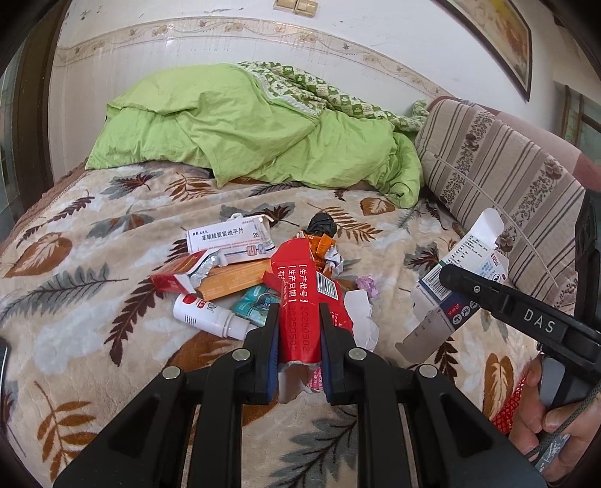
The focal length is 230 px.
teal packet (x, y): (254, 301)
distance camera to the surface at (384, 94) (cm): 85.7
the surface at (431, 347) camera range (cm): 16.6
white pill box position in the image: (229, 243)
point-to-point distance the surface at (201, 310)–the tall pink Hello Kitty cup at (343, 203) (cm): no tall pink Hello Kitty cup in view
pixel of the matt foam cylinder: not visible
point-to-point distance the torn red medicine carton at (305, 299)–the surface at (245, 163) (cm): 50.1
